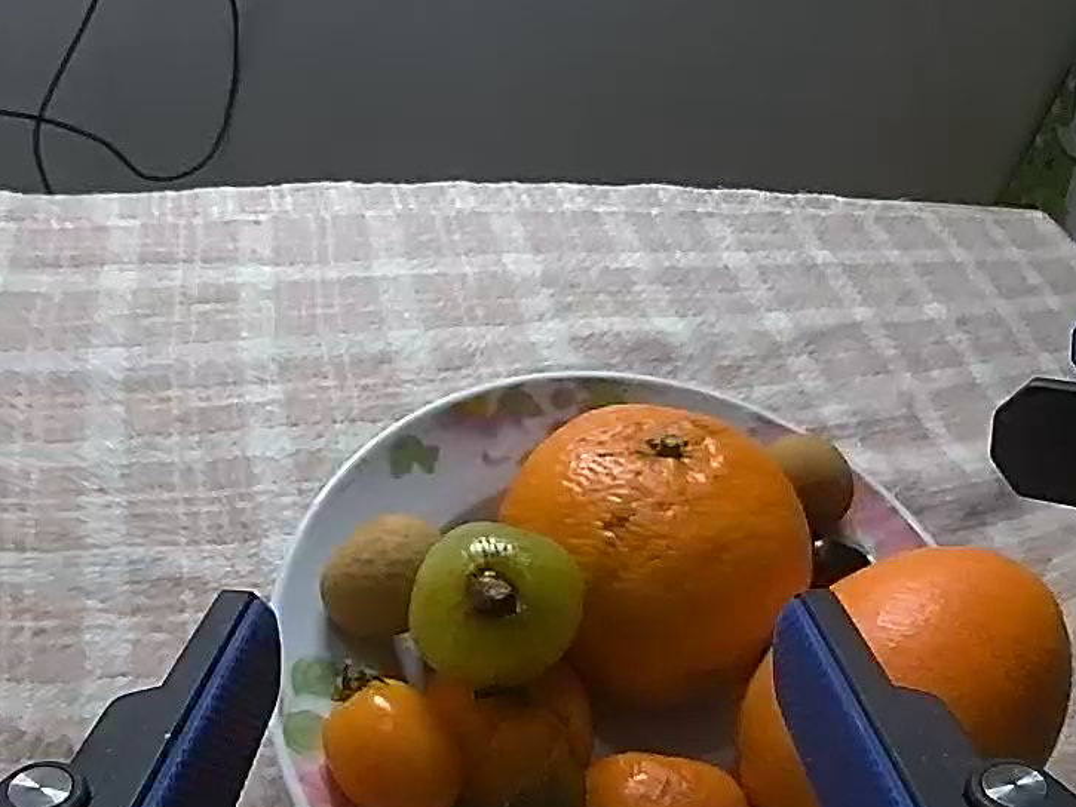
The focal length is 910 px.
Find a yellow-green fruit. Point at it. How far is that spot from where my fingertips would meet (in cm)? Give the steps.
Where the fingertips would meet: pixel (523, 603), depth ≈ 13.1 cm
Yellow-green fruit: pixel (367, 583), depth ≈ 18.5 cm
Ahead = object depth − fingertip depth = 18.5 − 13.1 = 5.4 cm
Right of the fingertips ≈ -3.3 cm
Down from the fingertips ≈ 1.1 cm
Straight-line distance = √(ahead² + right² + down²) = √(5.4² + (-3.3)² + 1.1²) = 6.4 cm
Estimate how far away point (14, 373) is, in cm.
25.4
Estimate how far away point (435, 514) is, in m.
0.226
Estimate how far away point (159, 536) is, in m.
0.228
